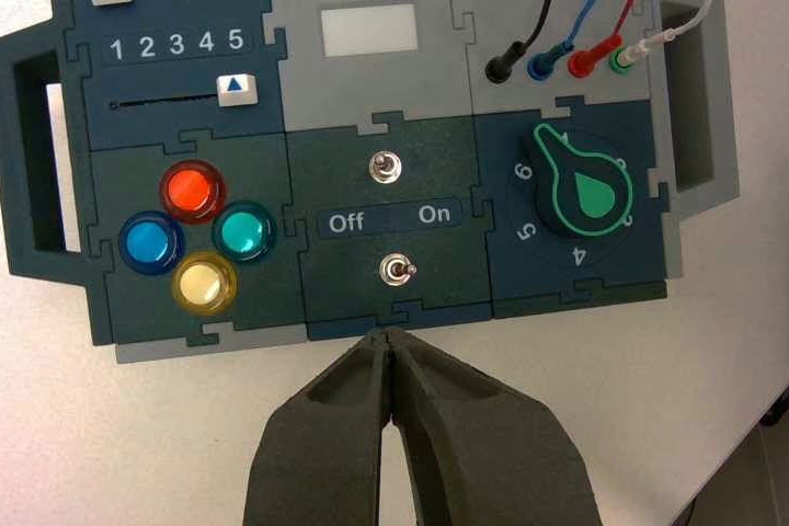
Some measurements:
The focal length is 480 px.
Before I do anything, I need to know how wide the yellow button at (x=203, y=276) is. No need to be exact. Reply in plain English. Approximately 3 cm.
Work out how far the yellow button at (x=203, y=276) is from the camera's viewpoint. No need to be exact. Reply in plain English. The depth is 24 cm.
